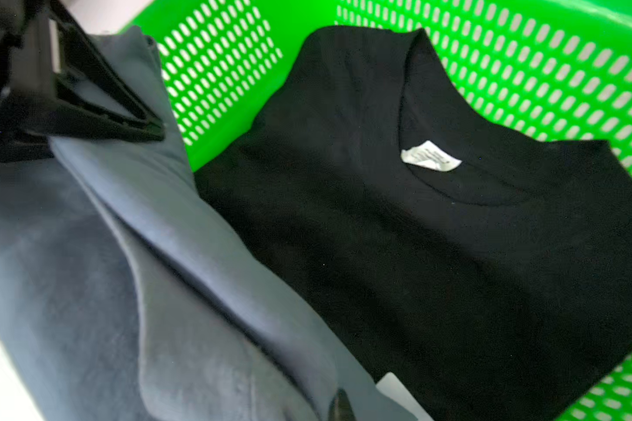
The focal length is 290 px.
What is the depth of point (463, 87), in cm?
22.3
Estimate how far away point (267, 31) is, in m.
0.260
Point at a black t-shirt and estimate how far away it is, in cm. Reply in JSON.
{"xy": [491, 278], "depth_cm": 18.2}
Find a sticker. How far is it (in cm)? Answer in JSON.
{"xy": [427, 155], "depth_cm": 21.2}
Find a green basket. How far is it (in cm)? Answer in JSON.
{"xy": [598, 57], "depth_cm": 15.3}
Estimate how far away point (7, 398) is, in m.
0.248
